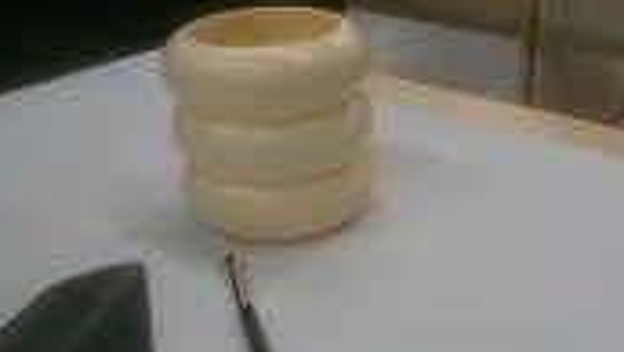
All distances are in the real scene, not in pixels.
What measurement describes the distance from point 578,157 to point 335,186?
6.88 inches

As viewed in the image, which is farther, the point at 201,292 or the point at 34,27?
the point at 34,27

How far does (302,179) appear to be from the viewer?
1.277 feet

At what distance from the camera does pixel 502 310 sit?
33.9cm

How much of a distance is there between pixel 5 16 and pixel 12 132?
1.561 ft

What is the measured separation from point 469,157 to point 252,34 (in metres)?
0.153

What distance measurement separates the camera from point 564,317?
1.081ft

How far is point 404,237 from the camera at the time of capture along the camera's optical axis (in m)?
0.403

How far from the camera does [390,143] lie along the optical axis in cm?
51.7

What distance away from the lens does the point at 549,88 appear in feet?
6.664

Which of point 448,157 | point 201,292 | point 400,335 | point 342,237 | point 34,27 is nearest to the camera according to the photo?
point 400,335

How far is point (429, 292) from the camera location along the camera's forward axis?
13.97 inches

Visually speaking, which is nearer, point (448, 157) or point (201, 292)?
point (201, 292)

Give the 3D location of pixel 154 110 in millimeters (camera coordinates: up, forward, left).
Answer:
(47, 599, 114)

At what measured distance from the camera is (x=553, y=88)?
80.38 inches

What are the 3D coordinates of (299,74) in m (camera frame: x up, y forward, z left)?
(0.046, 0.368, 0.005)

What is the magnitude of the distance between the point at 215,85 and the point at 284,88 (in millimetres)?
32

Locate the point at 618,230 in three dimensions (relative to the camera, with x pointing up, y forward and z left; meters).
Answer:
(-0.028, 0.396, -0.159)

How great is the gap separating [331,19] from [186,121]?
3.71 inches

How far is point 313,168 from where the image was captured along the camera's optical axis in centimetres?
38.7

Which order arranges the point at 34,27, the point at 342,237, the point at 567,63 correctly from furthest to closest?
1. the point at 567,63
2. the point at 34,27
3. the point at 342,237

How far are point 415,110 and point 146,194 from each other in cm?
20.6
